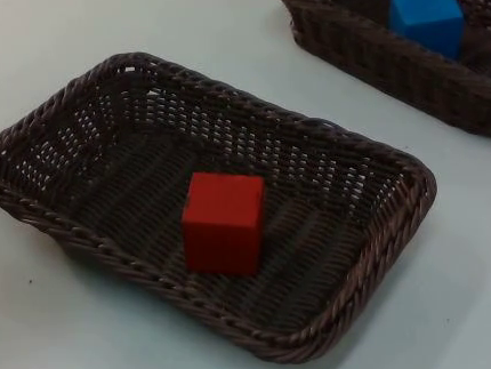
From where the camera stands, is the red cube @ (223, 210) or the blue cube @ (426, 14) closer? -> The red cube
In the real world, how wide is the red cube @ (223, 210)? Answer in mm. -> About 51 mm
Determine the distance from the blue cube @ (426, 14) to the red cube @ (223, 210). Answer in mm. -> About 283 mm
